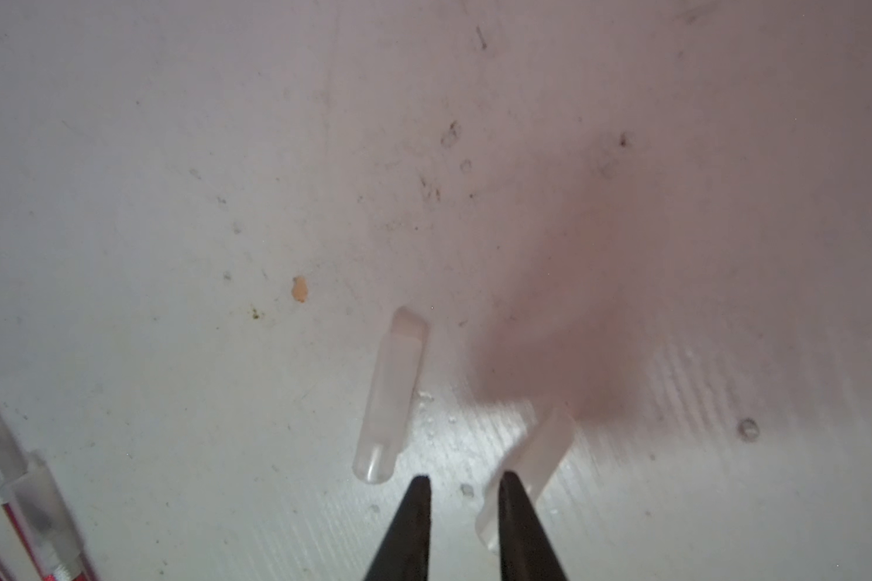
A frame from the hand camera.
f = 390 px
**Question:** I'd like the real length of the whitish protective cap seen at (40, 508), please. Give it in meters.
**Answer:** Approximately 0.041 m

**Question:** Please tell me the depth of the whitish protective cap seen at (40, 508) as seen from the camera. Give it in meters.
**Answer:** Approximately 0.171 m

